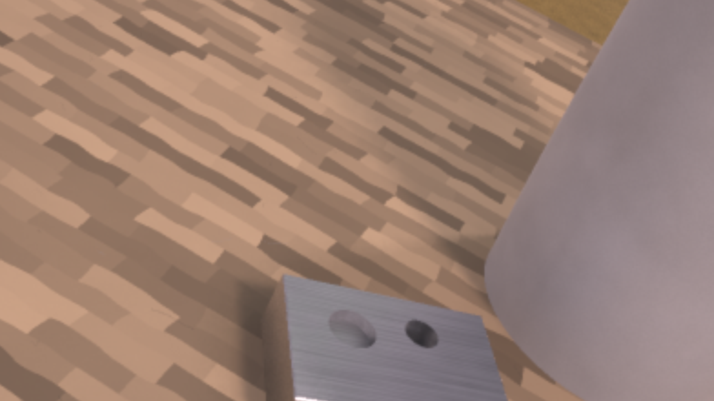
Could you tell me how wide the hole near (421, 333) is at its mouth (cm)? 1.2 cm.
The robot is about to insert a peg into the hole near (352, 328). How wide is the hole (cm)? 1.6 cm.
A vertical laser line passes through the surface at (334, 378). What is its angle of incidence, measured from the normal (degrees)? 0°.
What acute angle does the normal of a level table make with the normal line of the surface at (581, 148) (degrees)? 88°.
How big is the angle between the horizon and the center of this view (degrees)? 33°.
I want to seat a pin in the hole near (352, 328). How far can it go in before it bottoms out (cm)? 0.5 cm.
